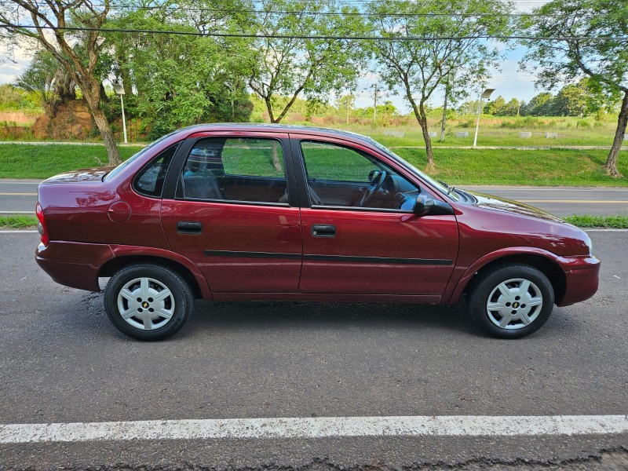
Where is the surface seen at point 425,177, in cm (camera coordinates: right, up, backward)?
(95, 50, -364)

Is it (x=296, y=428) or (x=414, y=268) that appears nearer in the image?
(x=296, y=428)

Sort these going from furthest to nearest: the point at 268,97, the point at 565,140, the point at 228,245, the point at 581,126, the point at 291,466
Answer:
the point at 581,126
the point at 565,140
the point at 268,97
the point at 228,245
the point at 291,466

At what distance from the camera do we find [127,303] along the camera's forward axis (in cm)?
343

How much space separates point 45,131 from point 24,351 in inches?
1184

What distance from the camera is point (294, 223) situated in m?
3.35

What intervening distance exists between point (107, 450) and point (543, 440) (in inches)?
94.1

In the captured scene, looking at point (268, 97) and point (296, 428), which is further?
point (268, 97)

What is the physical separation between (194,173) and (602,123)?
149ft

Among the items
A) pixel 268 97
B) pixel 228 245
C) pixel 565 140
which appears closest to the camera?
pixel 228 245

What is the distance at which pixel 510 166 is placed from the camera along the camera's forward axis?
23.4 m

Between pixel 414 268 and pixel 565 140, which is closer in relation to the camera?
pixel 414 268

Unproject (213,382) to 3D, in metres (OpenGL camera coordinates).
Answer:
(-0.69, -1.00, -2.90)

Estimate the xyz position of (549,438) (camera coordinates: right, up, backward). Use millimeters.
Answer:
(1339, -1152, -2422)

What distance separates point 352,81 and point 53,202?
50.5 ft

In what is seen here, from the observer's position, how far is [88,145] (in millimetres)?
25000

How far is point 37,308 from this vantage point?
4078 millimetres

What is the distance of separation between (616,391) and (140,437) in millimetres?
3052

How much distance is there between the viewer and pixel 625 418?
8.53ft

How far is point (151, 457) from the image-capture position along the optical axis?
2.23 metres

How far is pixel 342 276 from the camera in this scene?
348 cm

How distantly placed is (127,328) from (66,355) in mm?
455

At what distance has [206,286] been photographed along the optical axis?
3.53 m
